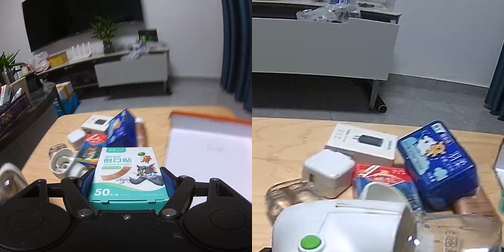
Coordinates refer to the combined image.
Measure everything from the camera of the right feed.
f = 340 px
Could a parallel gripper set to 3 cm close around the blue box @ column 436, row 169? no
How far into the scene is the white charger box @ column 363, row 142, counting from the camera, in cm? around 38.2 cm
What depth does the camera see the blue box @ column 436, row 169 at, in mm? around 333 mm
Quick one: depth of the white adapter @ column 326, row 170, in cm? around 31.9 cm
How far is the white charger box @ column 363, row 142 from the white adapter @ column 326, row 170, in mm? around 78 mm
